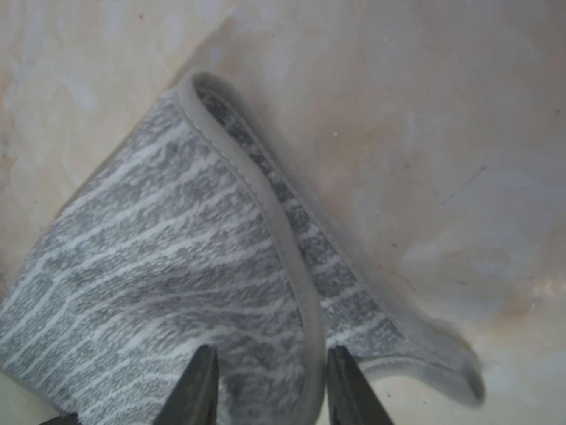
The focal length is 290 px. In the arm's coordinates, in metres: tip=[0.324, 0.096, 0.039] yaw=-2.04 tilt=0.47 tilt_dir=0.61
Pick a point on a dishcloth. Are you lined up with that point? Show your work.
Dishcloth: at (152, 253)
Spot straight below the gripper: (293, 328)
Offset right in the image ~ -0.065 m
Offset up in the image ~ 0.014 m
Image right, in the arm's axes = (cos(yaw), sin(yaw)) = (cos(-2.04), sin(-2.04)) = (-0.452, -0.892)
Image up, in the arm's axes = (-sin(yaw), cos(yaw)) = (0.892, -0.452)
Move = offset right * image right + offset up * image up = -0.065 * (-0.452, -0.892) + 0.014 * (0.892, -0.452) = (0.042, 0.052) m
Goal = tip + move = (0.324, 0.096) + (0.042, 0.052) = (0.366, 0.148) m
Length of the move = sqrt(0.042**2 + 0.052**2) = 0.067 m
Lined up (within 0.02 m)? 0.067 >= 0.02, so no
